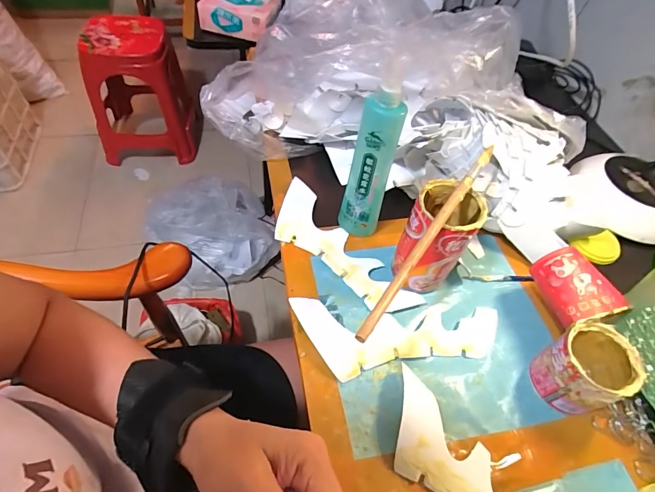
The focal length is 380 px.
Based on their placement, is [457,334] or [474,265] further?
[474,265]

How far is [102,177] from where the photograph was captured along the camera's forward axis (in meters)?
1.445

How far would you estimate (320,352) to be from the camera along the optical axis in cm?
38.4

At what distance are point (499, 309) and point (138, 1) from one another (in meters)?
2.268

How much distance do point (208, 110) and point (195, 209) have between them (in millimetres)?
745

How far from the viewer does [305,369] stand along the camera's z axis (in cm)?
38.0

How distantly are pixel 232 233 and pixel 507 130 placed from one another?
36.63 inches

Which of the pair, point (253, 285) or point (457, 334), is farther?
point (253, 285)

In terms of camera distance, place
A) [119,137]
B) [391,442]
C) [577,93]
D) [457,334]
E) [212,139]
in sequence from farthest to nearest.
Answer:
[212,139], [119,137], [577,93], [457,334], [391,442]

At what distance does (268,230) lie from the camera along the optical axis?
128.7 centimetres

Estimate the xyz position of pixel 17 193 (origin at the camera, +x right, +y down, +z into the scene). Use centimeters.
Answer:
(-106.1, -17.9, 130.5)

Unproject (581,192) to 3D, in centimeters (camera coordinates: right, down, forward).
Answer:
(31.2, -6.5, 46.8)

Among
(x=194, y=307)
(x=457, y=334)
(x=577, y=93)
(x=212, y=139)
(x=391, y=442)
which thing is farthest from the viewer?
(x=212, y=139)

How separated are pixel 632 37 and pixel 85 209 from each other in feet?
5.199

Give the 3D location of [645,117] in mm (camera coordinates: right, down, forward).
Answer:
(477, -193, 573)

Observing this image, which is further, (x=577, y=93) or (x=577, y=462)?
(x=577, y=93)

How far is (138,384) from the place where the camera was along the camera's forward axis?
29.0 cm

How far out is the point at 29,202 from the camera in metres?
1.334

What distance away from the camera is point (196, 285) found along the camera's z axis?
4.052 feet

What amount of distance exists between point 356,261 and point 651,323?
28.7cm

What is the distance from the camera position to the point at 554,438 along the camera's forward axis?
361 mm

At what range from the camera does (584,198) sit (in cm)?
47.1

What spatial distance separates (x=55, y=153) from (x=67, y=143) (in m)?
0.057
